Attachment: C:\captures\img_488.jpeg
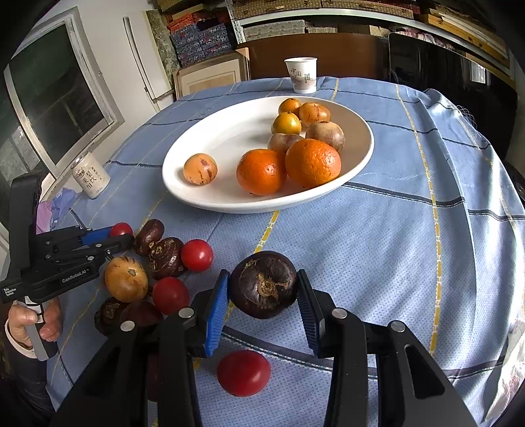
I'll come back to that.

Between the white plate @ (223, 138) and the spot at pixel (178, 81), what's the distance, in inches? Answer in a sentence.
As the crow flies, the white plate @ (223, 138) to the spot at pixel (178, 81) is 57.1 inches.
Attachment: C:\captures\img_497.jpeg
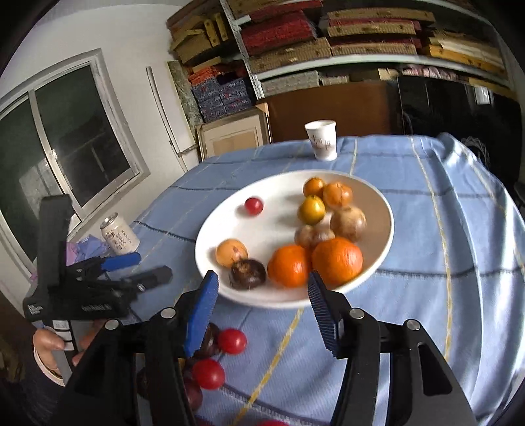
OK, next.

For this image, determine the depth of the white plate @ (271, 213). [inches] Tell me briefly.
The camera depth at the white plate @ (271, 213) is 12.7 inches.
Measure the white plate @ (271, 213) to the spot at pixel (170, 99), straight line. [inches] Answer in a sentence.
The distance separating the white plate @ (271, 213) and the spot at pixel (170, 99) is roughly 61.8 inches.
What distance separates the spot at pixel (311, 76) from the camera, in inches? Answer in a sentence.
The spot at pixel (311, 76) is at a depth of 39.7 inches.
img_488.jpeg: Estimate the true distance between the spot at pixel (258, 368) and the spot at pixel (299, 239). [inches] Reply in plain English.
Straight-line distance, the spot at pixel (258, 368) to the spot at pixel (299, 239): 4.2 inches.
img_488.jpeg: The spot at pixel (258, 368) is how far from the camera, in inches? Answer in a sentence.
Looking through the camera, the spot at pixel (258, 368) is about 3.7 inches away.
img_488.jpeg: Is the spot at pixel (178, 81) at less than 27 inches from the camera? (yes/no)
no
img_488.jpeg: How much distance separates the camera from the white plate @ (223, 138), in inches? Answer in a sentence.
By my estimate, the white plate @ (223, 138) is 11.4 inches from the camera.
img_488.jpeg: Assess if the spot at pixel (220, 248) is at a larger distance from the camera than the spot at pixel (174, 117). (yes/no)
no
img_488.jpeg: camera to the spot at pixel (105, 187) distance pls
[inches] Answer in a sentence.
The estimated depth of the spot at pixel (105, 187) from the camera is 12.5 inches.
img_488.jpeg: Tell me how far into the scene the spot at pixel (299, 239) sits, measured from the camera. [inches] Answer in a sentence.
Along the camera's viewing axis, the spot at pixel (299, 239) is 6.6 inches out.
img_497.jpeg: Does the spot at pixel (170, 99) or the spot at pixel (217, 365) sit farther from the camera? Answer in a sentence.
Of the spot at pixel (170, 99) and the spot at pixel (217, 365), the one with the larger depth is the spot at pixel (170, 99).
